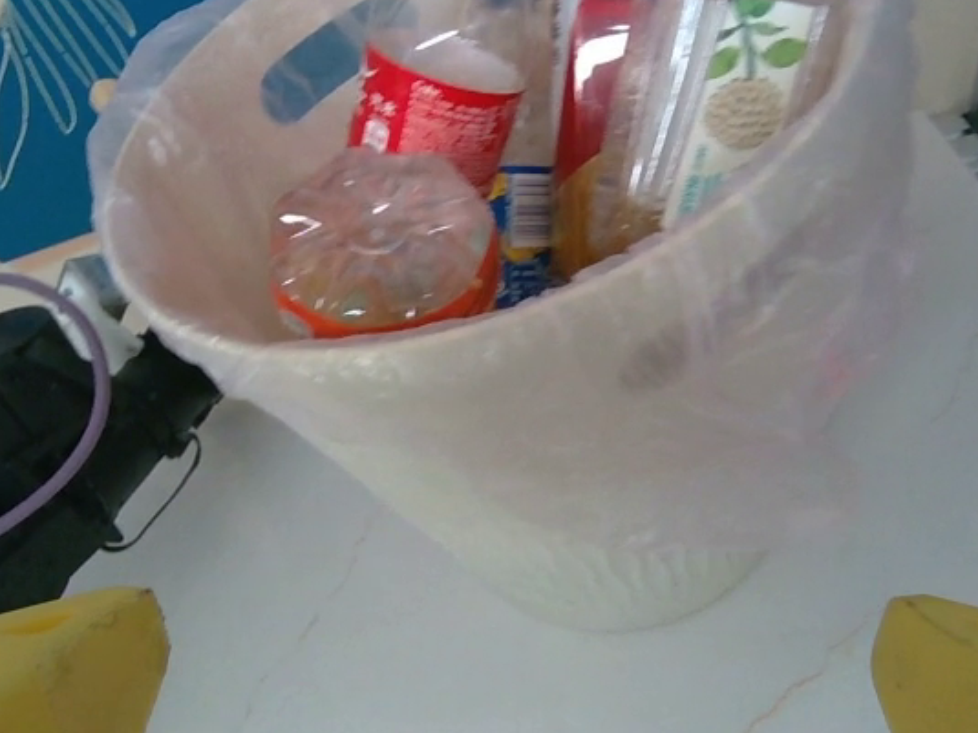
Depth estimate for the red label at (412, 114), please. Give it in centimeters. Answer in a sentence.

From the lens, the red label at (412, 114) is about 26 cm away.

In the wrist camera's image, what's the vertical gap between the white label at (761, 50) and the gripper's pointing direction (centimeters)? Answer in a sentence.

Looking through the wrist camera, the vertical separation between the gripper's forward line and the white label at (761, 50) is 6 cm up.

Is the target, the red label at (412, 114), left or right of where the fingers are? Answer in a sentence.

Relative to the end effector, the red label at (412, 114) falls on the left.

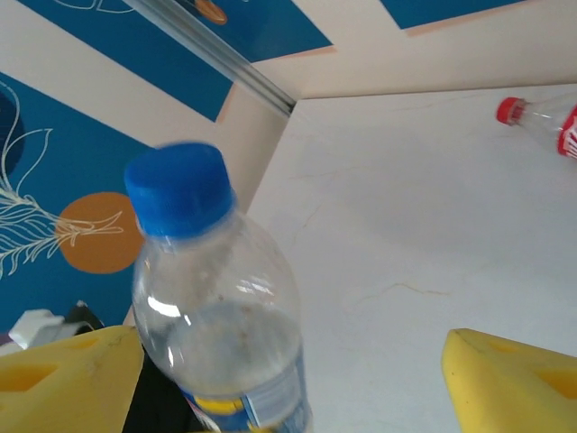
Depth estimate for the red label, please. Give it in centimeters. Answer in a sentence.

From the lens, the red label is about 34 cm away.

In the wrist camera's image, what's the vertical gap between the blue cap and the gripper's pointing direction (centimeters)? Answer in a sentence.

Looking through the wrist camera, the vertical separation between the gripper's forward line and the blue cap is 3 cm up.

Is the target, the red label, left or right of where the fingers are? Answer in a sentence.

Relative to the end effector, the red label falls on the right.

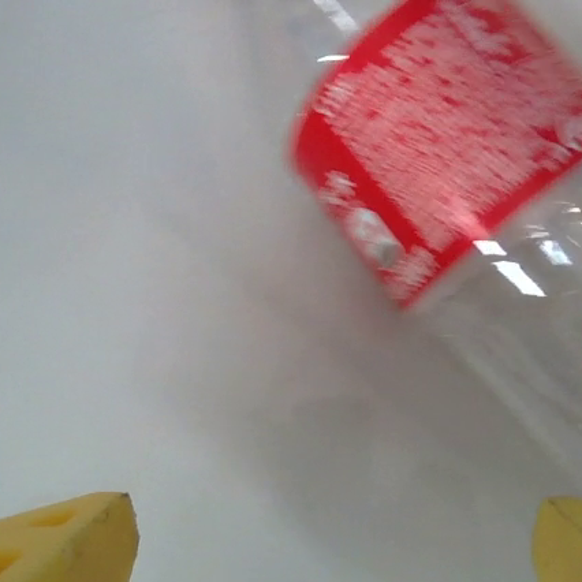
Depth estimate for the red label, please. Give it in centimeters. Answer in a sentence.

From the lens, the red label is about 10 cm away.

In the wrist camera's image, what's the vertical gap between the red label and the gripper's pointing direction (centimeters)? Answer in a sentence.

Looking through the wrist camera, the vertical separation between the gripper's forward line and the red label is 6 cm up.

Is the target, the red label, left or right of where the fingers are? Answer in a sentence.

Relative to the end effector, the red label falls on the right.

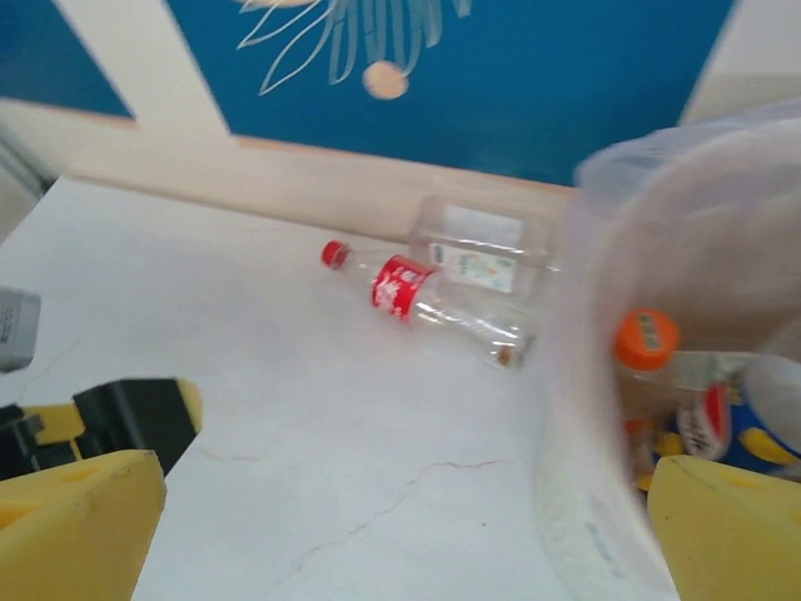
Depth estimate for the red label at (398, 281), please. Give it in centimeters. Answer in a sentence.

From the lens, the red label at (398, 281) is about 49 cm away.

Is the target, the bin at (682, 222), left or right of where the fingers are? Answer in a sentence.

Relative to the end effector, the bin falls on the right.

